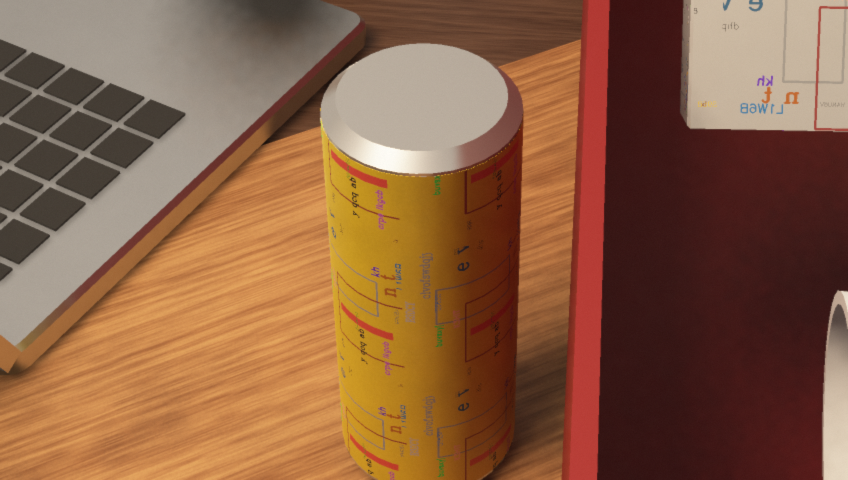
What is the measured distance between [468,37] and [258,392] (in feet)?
0.661

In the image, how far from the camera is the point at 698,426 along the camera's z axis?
55.3cm

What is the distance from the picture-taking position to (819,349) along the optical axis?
1.889ft

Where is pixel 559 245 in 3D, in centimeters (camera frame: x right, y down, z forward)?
(4.7, 0.2, 61.8)

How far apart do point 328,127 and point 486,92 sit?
0.138 ft

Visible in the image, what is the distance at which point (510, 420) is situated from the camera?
537 mm

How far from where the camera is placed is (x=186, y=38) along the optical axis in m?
0.689

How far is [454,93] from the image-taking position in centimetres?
46.5

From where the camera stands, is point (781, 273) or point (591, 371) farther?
point (781, 273)

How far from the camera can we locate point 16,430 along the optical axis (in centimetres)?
56.0

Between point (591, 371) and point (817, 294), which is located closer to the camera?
point (591, 371)

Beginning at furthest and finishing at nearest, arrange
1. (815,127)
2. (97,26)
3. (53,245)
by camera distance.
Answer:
1. (97,26)
2. (53,245)
3. (815,127)

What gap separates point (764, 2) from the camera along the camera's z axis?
442 mm

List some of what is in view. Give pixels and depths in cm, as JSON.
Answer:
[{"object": "can", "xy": [425, 259], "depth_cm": 46.8}]

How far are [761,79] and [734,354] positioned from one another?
15.2cm

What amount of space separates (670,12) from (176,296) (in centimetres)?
23.8

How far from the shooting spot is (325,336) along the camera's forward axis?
1.928ft

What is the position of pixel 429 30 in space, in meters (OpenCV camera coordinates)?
(0.002, -0.083, 0.712)
